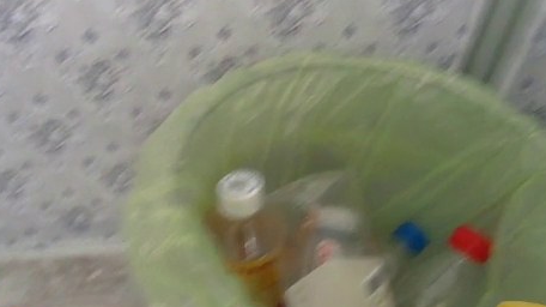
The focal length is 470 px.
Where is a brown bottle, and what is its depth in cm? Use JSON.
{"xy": [247, 247], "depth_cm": 31.2}
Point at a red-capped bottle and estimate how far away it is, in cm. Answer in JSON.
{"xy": [468, 245], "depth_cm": 36.4}
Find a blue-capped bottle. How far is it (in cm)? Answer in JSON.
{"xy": [411, 239], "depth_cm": 43.2}
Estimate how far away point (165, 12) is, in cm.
39.7
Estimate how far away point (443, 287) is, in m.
0.373
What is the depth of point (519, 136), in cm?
33.3
